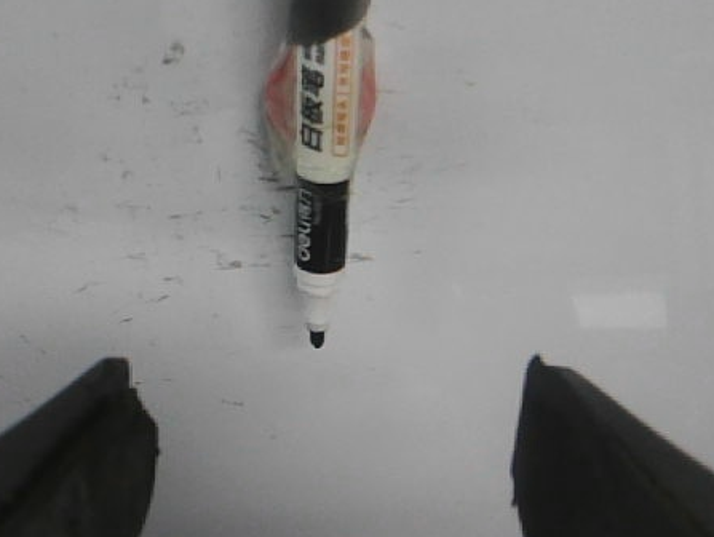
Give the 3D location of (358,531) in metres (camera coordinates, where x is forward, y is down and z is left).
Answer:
(0.302, 0.099, 0.000)

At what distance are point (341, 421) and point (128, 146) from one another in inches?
4.65

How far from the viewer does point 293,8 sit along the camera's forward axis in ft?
0.581

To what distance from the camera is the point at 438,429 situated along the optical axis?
274mm

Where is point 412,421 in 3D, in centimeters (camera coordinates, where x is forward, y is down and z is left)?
(27.2, 5.2, -1.9)

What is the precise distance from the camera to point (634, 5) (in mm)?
200

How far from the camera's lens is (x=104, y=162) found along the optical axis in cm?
22.1

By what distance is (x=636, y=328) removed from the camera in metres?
0.254

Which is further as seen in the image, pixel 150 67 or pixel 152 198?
pixel 152 198

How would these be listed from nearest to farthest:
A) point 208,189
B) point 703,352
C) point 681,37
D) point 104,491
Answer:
1. point 104,491
2. point 681,37
3. point 208,189
4. point 703,352

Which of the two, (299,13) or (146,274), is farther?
(146,274)

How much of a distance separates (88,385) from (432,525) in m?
0.223

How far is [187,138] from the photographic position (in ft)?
0.715

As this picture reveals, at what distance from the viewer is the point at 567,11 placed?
0.658 feet

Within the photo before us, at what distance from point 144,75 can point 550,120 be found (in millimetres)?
111

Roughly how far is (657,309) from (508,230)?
2.22 inches

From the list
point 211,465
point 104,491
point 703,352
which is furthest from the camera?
point 211,465

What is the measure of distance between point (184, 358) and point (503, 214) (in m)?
0.113

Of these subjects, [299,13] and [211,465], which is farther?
[211,465]

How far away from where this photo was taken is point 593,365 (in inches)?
10.29

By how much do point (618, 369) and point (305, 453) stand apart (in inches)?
4.36

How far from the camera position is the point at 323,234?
20.5cm

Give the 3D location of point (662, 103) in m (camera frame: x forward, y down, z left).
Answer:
(0.215, -0.045, -0.083)
